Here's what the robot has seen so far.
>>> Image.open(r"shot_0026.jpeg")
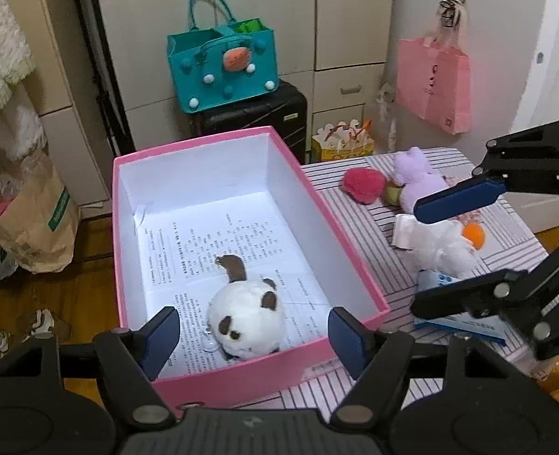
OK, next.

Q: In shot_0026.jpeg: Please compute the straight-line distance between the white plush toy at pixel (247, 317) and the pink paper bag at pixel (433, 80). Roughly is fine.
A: Close to 105 cm.
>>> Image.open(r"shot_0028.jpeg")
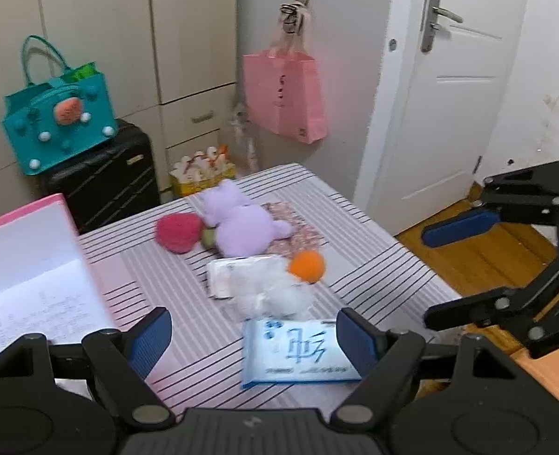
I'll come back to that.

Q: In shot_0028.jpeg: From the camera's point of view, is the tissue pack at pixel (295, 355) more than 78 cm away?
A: no
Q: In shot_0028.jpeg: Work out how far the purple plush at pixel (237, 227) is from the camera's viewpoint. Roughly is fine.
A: About 41 cm from the camera.
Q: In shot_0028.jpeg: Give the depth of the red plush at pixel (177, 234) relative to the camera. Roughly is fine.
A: Around 43 cm.
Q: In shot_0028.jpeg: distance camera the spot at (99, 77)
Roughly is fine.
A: It's 75 cm away.
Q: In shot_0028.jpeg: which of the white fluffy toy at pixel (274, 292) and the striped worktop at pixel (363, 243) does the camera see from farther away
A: The striped worktop is more distant.
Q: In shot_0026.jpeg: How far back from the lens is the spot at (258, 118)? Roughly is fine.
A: It's 98 cm away.
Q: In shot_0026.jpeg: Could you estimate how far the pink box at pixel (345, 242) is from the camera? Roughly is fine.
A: Approximately 31 cm.
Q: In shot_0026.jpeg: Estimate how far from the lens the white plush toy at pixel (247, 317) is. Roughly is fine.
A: The white plush toy at pixel (247, 317) sits about 29 cm away.
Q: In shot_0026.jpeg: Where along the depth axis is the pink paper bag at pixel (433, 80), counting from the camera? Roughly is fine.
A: It's about 100 cm away.
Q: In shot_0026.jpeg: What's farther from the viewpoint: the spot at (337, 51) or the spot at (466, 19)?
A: The spot at (337, 51) is further away.
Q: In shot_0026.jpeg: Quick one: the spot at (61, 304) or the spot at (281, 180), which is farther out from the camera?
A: The spot at (61, 304) is further.
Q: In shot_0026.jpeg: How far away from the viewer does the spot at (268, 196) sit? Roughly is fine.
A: About 50 cm from the camera.
